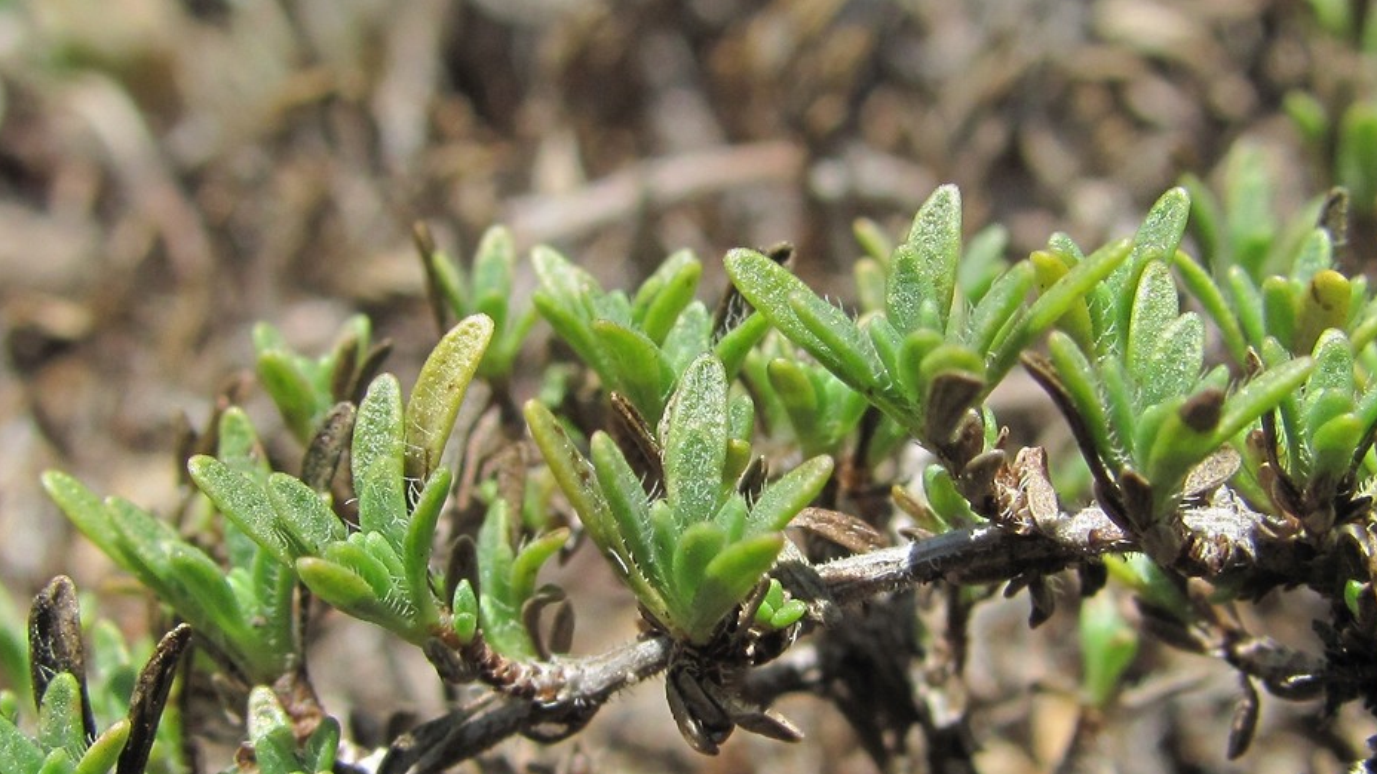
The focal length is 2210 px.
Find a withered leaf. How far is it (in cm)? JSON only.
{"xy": [146, 716], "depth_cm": 9.8}
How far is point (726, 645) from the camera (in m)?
0.097
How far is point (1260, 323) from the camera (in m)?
0.103
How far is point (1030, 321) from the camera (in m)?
0.092
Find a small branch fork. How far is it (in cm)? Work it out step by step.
Position in the image: (824, 592)
Opposite edges: (388, 755), (1235, 498)
Span in pixels = sqrt((1235 - 388)**2 + (755 - 498)**2) = 885 px
True span ~ 4.0 cm
Depth = focal length * true span / span in pixels = 2210 * 4.0 / 885 = 10.0 cm
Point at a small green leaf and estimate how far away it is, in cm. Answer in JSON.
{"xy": [696, 441], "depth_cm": 9.3}
